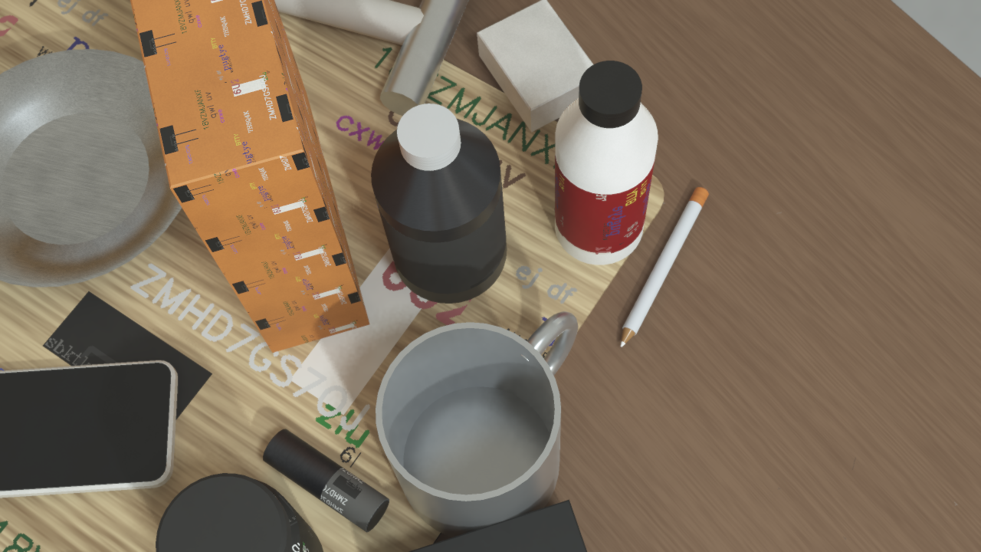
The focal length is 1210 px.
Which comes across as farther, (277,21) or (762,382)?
(762,382)

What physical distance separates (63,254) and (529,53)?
302 millimetres

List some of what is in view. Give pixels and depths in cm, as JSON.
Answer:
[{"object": "box", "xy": [534, 62], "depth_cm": 72.9}, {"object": "pen", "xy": [664, 264], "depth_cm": 69.5}]

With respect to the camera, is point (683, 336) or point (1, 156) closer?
point (683, 336)

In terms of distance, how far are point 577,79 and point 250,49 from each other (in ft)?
0.82

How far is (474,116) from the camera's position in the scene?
2.450 ft

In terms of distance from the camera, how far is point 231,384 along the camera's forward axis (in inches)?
26.95

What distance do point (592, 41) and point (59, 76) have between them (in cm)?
33.4

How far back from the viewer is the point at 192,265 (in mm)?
715

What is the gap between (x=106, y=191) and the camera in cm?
73.3

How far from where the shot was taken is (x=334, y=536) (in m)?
0.65

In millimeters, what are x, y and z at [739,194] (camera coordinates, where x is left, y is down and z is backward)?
(-148, -49, -720)

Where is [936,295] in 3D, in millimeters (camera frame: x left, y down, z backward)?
(-254, 11, -689)

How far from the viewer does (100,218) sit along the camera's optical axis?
2.381ft

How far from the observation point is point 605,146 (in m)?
0.59

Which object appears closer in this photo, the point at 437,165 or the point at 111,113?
the point at 437,165

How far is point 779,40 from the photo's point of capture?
0.76m

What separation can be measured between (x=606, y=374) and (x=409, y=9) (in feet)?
0.85
